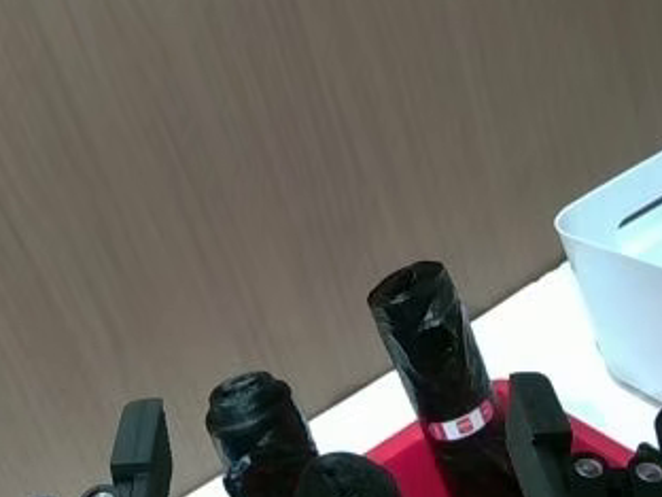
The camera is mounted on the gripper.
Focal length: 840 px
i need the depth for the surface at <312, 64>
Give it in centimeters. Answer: 56.7
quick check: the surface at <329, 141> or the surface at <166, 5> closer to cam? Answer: surface at <166, 5>
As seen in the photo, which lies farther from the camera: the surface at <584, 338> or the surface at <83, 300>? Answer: surface at <584, 338>
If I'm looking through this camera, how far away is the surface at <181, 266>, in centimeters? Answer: 55.6
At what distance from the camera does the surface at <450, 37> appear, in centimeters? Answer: 61.5
